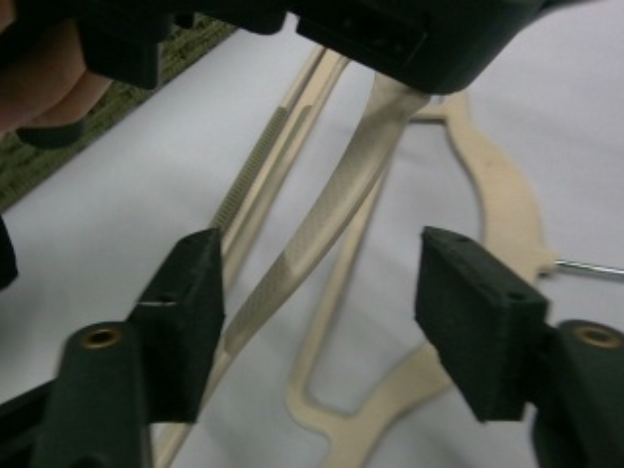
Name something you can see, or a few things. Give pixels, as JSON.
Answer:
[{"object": "cream hangers", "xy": [332, 215]}]

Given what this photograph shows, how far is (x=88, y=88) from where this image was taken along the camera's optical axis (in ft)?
0.42

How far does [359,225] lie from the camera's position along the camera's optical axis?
183 mm

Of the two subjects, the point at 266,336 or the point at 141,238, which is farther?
the point at 141,238

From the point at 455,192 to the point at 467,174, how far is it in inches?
0.41

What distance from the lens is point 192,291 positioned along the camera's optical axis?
77 millimetres

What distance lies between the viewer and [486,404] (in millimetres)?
77

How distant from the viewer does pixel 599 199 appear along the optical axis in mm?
163

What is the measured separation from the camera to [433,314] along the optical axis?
3.75 inches

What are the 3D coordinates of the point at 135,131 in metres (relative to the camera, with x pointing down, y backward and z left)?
(-0.070, -0.283, 0.122)

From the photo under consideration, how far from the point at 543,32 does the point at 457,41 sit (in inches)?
7.21

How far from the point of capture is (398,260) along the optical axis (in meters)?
0.17

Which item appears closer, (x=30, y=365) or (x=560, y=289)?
(x=560, y=289)

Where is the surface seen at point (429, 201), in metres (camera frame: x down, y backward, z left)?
(-0.014, -0.183, -0.050)

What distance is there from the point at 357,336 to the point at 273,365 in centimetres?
3.3

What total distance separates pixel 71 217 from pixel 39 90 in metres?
0.15

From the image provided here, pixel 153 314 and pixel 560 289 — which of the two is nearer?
pixel 153 314

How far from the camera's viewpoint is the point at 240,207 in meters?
0.20
